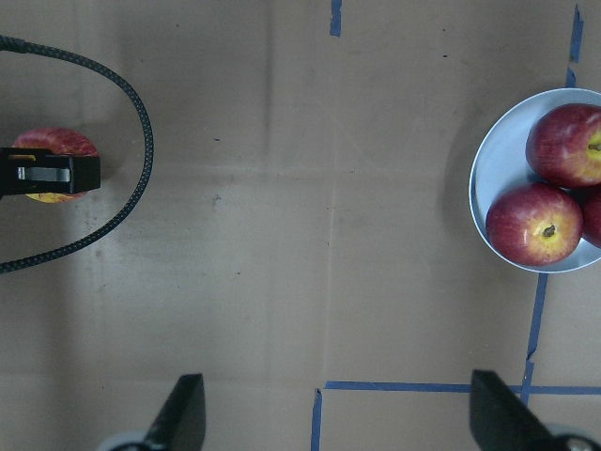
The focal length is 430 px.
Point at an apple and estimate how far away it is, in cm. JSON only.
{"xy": [535, 220], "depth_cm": 38.8}
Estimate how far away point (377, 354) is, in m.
0.49
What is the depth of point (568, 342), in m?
0.49
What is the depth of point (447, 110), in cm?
43.6
